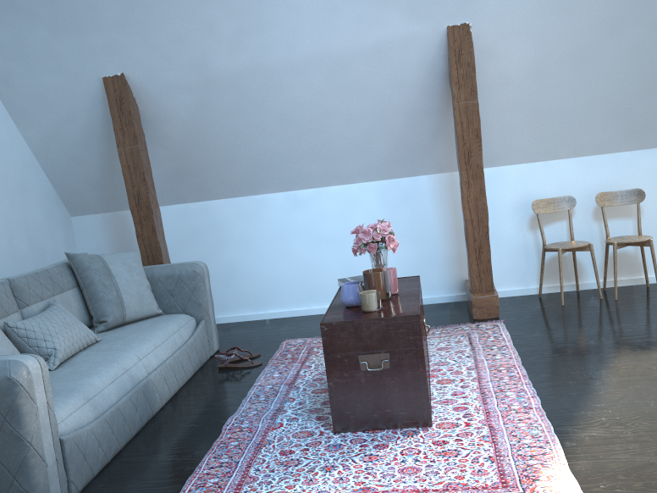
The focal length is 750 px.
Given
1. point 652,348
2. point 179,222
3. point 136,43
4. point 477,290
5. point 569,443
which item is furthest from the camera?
point 179,222

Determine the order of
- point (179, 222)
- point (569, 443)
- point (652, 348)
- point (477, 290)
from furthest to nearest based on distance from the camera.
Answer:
point (179, 222) > point (477, 290) > point (652, 348) > point (569, 443)

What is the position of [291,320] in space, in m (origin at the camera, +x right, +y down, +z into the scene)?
(-0.27, 0.55, 5.60)

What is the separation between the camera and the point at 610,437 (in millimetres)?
2880

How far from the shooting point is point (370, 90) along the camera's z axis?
4907 millimetres

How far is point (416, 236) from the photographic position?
5536mm

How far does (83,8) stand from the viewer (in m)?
4.48

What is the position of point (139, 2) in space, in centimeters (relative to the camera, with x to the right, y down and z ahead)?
(-113, -146, 444)

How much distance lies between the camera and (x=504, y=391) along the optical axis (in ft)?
11.5

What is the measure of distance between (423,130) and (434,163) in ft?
1.06

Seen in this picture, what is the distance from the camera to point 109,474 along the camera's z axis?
10.2ft

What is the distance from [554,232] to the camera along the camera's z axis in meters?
5.41

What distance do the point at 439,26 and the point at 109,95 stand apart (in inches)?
85.1

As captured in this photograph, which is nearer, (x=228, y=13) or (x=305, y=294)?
(x=228, y=13)

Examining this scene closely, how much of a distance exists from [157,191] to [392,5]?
2273 mm

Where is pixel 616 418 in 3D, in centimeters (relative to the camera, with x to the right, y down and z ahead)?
(116, 69, 305)

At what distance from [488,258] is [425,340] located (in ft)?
4.59

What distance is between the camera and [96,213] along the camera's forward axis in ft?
19.0

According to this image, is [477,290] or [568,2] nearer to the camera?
[568,2]

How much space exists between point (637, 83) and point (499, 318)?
1752 millimetres

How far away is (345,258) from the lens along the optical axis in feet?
18.4

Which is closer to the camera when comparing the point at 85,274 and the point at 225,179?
the point at 85,274

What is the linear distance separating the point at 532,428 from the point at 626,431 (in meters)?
0.35
